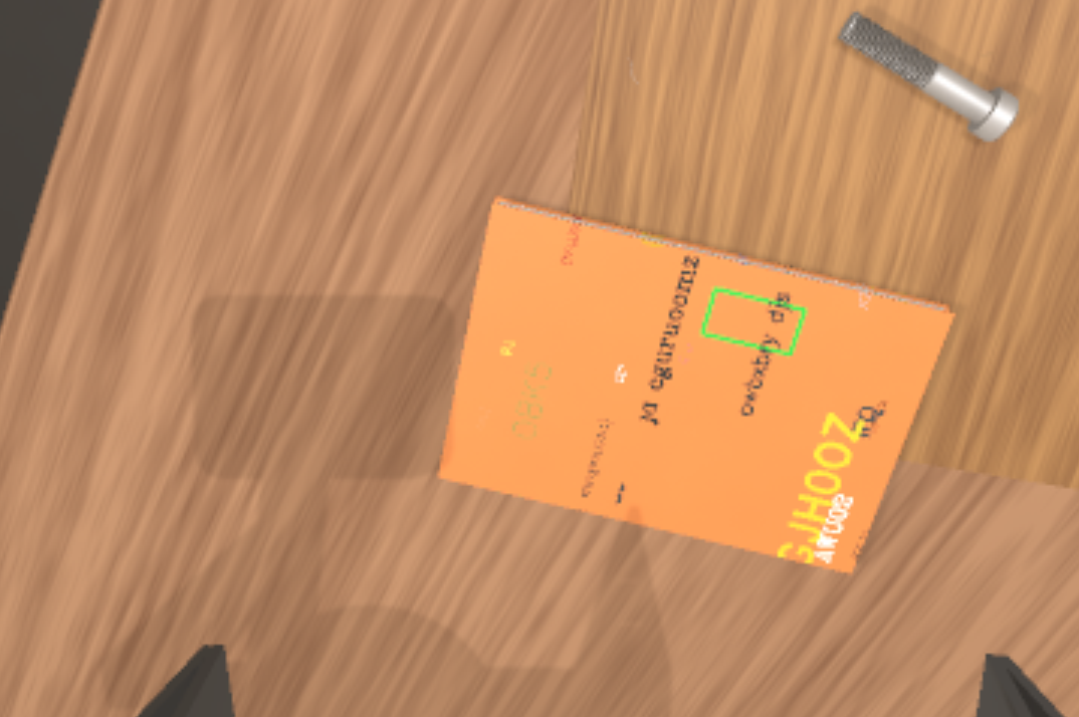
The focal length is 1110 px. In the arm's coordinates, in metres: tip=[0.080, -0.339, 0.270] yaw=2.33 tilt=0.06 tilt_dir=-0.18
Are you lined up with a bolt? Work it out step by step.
Bolt: at (932, 79)
Where the gripper would land: (648, 138)
Offset right in the picture ≈ 0.103 m
Offset up in the picture ≈ 0.026 m
Picture right, in the arm's axes = (cos(yaw), sin(yaw)) = (cos(2.33), sin(2.33)) = (-0.688, 0.725)
Picture up, in the arm's axes = (-sin(yaw), cos(yaw)) = (-0.725, -0.688)
Move = offset right * picture right + offset up * picture up = 0.103 * (-0.688, 0.725) + 0.026 * (-0.725, -0.688) = (-0.090, 0.057) m
Target = tip + move = (0.080, -0.339) + (-0.090, 0.057) = (-0.010, -0.282) m
Length of the move = sqrt((-0.090)^2 + 0.057^2) = 0.107 m
Lined up (within 0.02 m)? 0.107 >= 0.02, so no
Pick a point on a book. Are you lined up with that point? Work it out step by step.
Book: at (685, 387)
Where the gripper would land: (648, 138)
Offset right in the picture ≈ 0.017 m
Offset up in the picture ≈ -0.103 m
Picture right, in the arm's axes = (cos(yaw), sin(yaw)) = (cos(2.33), sin(2.33)) = (-0.688, 0.725)
Picture up, in the arm's axes = (-sin(yaw), cos(yaw)) = (-0.725, -0.688)
Move = offset right * picture right + offset up * picture up = 0.017 * (-0.688, 0.725) + (-0.103) * (-0.725, -0.688) = (0.063, 0.083) m
Target = tip + move = (0.080, -0.339) + (0.063, 0.083) = (0.143, -0.256) m
Length of the move = sqrt(0.063^2 + 0.083^2) = 0.104 m
Lined up (within 0.02 m)? 0.104 >= 0.02, so no
